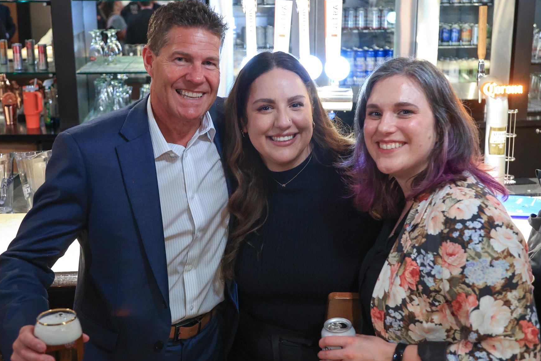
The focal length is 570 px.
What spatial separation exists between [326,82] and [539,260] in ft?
10.1

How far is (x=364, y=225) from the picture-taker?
182 cm

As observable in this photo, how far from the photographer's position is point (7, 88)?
15.5 feet

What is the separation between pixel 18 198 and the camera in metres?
2.83

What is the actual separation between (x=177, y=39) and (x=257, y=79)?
0.97ft

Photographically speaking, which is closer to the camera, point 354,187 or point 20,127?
point 354,187

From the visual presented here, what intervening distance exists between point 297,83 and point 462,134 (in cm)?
62

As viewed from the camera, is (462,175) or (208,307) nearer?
(462,175)

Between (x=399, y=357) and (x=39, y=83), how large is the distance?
452 centimetres

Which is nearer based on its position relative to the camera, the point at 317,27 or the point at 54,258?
the point at 54,258

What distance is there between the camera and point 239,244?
6.00 feet

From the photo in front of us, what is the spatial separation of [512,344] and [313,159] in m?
0.91

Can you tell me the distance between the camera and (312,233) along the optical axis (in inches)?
71.4

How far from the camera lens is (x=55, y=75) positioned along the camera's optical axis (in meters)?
4.53

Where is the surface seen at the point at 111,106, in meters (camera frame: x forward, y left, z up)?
(4.58, 1.28, 0.59)

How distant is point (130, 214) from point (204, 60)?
1.72 feet

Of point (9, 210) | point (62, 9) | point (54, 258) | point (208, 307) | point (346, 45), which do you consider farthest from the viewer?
point (346, 45)

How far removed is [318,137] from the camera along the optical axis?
6.54 feet

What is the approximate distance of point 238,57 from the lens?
5051mm

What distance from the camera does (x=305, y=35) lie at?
2.58 metres

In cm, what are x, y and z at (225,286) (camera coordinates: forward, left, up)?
(188, 15, -35)

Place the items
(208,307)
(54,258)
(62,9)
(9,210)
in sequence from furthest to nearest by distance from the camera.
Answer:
1. (62,9)
2. (9,210)
3. (208,307)
4. (54,258)

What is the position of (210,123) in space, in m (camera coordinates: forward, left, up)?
(1.88, 0.20, 0.19)
